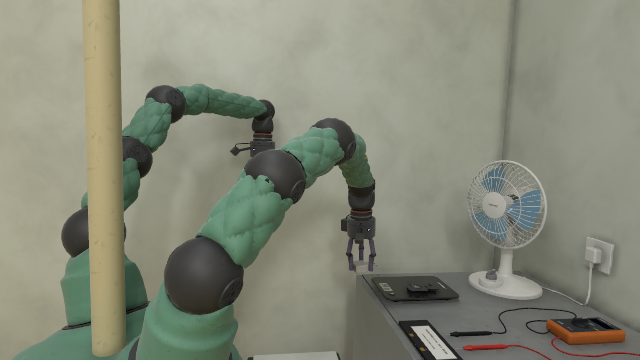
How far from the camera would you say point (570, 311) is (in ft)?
3.484

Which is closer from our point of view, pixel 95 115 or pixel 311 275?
pixel 95 115

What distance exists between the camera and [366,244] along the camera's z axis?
148.2 centimetres

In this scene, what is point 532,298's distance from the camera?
113.0 centimetres

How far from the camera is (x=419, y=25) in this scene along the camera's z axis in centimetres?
141.8

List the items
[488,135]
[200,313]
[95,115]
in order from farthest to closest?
[488,135], [95,115], [200,313]

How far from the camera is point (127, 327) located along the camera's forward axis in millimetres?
723

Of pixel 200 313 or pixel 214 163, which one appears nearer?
pixel 200 313

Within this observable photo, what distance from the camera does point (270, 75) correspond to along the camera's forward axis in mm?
1358

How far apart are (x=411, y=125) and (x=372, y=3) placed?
0.457m

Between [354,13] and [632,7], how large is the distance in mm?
792

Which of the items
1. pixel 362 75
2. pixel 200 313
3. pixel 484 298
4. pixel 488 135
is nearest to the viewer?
pixel 200 313

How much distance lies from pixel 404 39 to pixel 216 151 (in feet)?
2.584

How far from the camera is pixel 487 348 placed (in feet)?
2.781

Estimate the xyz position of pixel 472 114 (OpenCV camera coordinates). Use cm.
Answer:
(58.3, -25.0, 148.7)

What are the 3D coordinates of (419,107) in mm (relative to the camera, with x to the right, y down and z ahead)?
(372, -271, 1453)

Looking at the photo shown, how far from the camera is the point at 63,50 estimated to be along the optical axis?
1252 millimetres

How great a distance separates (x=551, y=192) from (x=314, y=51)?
3.026 feet

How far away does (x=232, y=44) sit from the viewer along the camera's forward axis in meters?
1.328

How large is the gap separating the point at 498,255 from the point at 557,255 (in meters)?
0.313

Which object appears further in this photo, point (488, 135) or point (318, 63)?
point (488, 135)

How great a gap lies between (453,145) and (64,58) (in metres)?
1.381

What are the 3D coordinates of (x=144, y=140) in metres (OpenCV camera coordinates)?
(-0.405, -0.091, 0.898)
